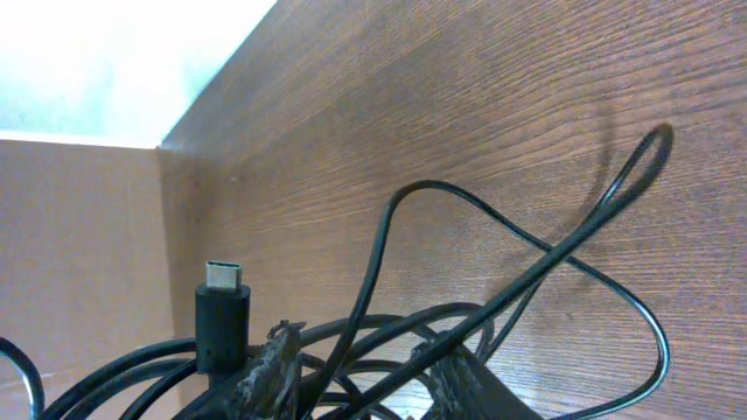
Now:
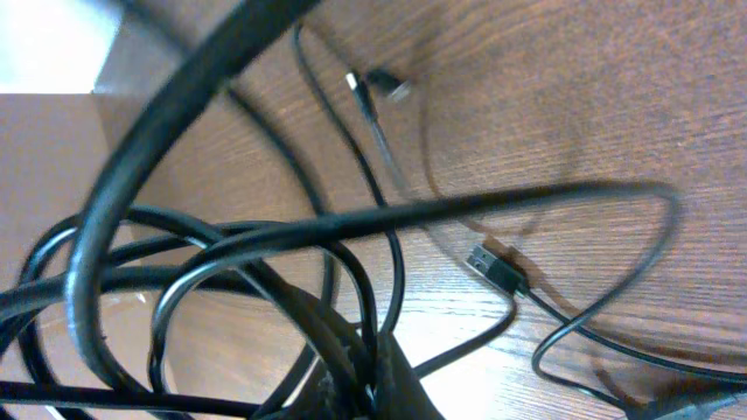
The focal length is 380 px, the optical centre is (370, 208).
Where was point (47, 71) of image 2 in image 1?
[125, 130]
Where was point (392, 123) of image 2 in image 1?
[468, 213]
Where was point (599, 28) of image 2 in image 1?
[690, 152]
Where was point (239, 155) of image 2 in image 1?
[300, 224]
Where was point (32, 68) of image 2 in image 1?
[114, 127]
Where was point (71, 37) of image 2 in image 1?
[154, 104]
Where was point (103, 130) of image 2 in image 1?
[160, 184]
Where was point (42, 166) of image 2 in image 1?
[102, 213]
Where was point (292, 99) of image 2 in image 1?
[363, 180]
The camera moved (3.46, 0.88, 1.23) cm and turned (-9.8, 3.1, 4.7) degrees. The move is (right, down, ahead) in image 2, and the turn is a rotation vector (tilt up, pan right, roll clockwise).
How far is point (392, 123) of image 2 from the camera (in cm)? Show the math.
In image 1: (468, 213)
Lens distortion: small
Corrected for the turn = (468, 213) rotated by (9.8, -3.1, -4.7) degrees = (445, 141)
Shift in x = 445 - 392 = 53 px
Pixels from centre = 445 - 370 = 75 px
Depth = (focal length · move right - pixels from centre · move ahead) / shift = (380 · 3.46 - 75 · 1.23) / 53 = (1314.8 - 92.25) / 53 = 1222.55 / 53 = 23.1 cm
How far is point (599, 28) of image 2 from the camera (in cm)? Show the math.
In image 1: (690, 152)
Lens distortion: small
Corrected for the turn = (690, 152) rotated by (9.8, -3.1, -4.7) degrees = (662, 61)
Shift in x = 662 - 599 = 63 px
Pixels from centre = 662 - 370 = 292 px
Depth = (focal length · move right - pixels from centre · move ahead) / shift = (380 · 3.46 - 292 · 1.23) / 63 = (1314.8 - 359.16) / 63 = 955.64 / 63 = 15.2 cm
